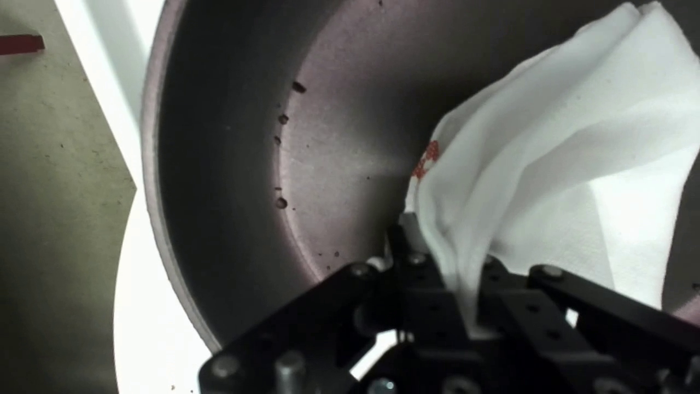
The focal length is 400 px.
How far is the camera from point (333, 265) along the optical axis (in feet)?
0.741

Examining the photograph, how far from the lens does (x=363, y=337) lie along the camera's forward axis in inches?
4.80

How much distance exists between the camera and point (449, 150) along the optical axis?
0.145m

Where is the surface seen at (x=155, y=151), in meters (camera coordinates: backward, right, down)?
(-0.157, -0.076, -0.018)

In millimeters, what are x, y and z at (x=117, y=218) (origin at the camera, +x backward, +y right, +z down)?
(-1152, -668, 60)

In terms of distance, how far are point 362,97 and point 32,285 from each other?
1543mm

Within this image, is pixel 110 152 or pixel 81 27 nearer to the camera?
pixel 81 27

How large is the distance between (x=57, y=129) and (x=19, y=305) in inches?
26.66

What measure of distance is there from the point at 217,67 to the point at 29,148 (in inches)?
49.33

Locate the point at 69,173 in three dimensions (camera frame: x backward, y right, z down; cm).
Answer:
(-111.6, -78.1, -6.6)

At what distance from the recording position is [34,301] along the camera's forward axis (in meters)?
1.315

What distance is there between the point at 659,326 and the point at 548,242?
5.3cm

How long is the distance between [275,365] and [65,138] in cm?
125.8

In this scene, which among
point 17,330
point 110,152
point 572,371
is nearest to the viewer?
point 572,371

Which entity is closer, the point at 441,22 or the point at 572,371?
the point at 572,371

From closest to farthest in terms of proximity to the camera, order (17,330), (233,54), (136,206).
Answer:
(233,54), (136,206), (17,330)

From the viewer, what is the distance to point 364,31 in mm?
176

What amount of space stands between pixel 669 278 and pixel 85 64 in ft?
0.980

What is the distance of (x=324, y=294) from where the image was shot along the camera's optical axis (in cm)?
10.8

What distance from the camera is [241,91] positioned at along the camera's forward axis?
0.180 meters

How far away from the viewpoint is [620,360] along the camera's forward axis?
10.5cm

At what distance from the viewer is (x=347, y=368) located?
0.113 m

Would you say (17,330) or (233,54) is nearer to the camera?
(233,54)
